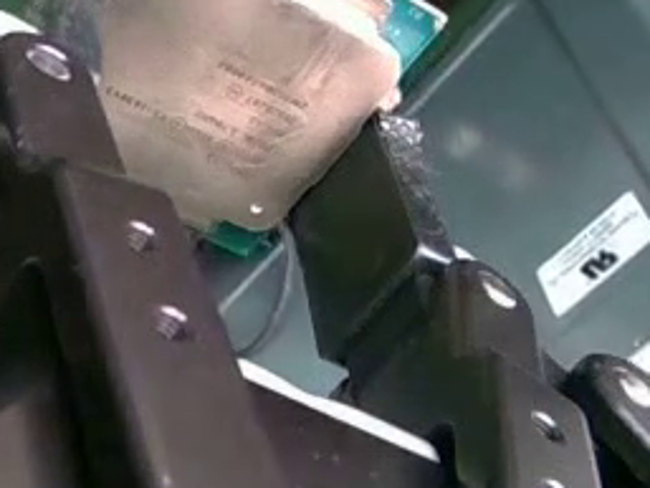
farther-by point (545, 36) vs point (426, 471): 0.20 meters.
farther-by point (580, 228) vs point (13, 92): 0.16 meters.
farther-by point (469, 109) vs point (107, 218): 0.23 meters.
